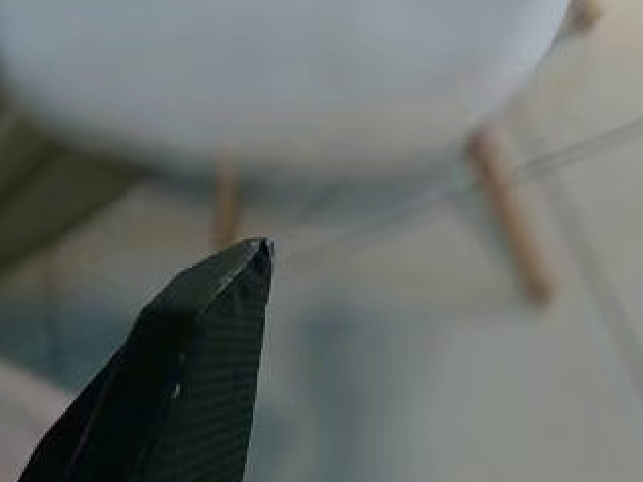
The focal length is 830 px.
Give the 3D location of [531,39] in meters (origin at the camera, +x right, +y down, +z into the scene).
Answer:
(0.119, -0.114, 0.450)

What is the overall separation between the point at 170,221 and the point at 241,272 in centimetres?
82.7

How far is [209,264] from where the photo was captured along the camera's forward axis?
4.62 inches

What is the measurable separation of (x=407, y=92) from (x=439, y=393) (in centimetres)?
40.7

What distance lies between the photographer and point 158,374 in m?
0.083

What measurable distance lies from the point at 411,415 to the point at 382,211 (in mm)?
206

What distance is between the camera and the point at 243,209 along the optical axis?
35.49 inches

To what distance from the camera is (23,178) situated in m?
0.846

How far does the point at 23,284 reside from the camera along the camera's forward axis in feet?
3.092

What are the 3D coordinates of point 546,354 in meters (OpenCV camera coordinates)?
(0.213, 0.107, 0.775)

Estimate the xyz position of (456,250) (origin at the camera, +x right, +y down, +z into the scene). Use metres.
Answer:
(0.136, 0.009, 0.827)

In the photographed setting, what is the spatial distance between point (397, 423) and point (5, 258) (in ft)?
1.440

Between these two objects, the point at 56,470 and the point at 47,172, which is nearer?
the point at 56,470

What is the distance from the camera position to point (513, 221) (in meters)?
0.703

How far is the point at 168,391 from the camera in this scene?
0.082m

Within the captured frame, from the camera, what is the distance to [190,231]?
0.912 metres

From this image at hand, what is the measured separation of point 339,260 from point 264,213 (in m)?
0.101

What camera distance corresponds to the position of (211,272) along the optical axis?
0.367 feet

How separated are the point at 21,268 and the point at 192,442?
0.911 meters
